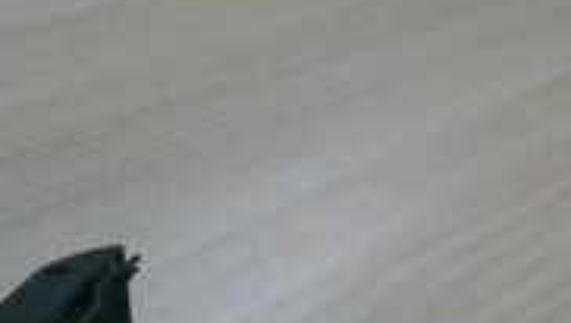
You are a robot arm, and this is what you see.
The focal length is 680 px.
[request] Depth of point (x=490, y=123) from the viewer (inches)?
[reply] 8.5 inches
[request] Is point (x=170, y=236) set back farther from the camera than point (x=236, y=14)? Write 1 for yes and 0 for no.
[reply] 0
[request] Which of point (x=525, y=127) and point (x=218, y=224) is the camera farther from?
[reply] point (x=525, y=127)
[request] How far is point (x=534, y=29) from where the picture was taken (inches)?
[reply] 10.2 inches
